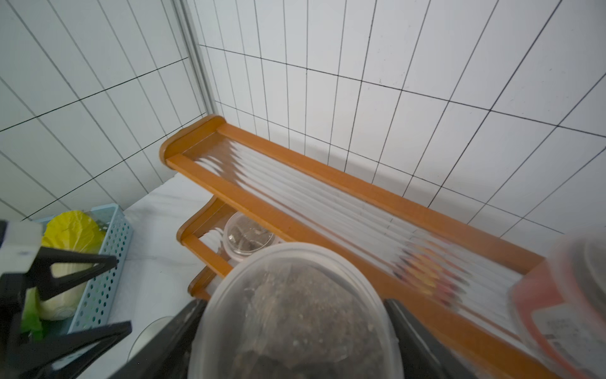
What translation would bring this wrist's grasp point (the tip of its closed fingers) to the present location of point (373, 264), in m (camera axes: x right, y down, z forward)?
(0.065, 0.009, 0.084)

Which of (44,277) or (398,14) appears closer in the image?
(44,277)

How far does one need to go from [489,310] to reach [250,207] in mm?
213

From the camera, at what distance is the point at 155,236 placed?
551 millimetres

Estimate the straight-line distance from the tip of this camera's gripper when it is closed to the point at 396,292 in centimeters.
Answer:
10.6

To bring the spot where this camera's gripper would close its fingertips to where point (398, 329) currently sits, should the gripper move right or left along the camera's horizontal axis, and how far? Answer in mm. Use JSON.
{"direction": "right", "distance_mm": 39}

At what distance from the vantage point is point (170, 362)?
0.07m

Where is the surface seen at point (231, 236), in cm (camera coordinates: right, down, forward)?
(-8.8, 6.0, 29.0)

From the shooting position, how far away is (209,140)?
31.2 centimetres

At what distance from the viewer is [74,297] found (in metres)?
0.40

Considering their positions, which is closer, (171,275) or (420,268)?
(420,268)

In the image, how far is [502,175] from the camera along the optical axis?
0.37 meters

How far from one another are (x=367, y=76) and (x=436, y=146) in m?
0.18

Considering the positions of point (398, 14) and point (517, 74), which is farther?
point (398, 14)

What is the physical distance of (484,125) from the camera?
34.7 cm

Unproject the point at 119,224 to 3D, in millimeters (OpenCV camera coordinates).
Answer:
(-428, 78, 515)

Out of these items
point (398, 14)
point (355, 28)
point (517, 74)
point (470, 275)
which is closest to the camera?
point (470, 275)

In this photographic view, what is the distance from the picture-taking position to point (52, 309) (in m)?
0.39

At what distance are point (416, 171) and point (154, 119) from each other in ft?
2.41

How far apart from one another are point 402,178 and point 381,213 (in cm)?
31.9

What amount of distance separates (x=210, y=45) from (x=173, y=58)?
0.12 m

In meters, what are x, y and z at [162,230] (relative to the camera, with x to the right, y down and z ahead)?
(-0.353, 0.101, 0.562)

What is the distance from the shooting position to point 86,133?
521mm

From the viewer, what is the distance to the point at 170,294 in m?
0.46

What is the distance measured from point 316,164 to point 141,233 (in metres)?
0.54

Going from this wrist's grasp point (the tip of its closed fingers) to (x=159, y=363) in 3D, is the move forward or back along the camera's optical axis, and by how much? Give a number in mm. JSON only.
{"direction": "back", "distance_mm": 33}

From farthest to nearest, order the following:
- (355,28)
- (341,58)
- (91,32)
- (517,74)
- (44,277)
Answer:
(91,32) → (341,58) → (355,28) → (517,74) → (44,277)
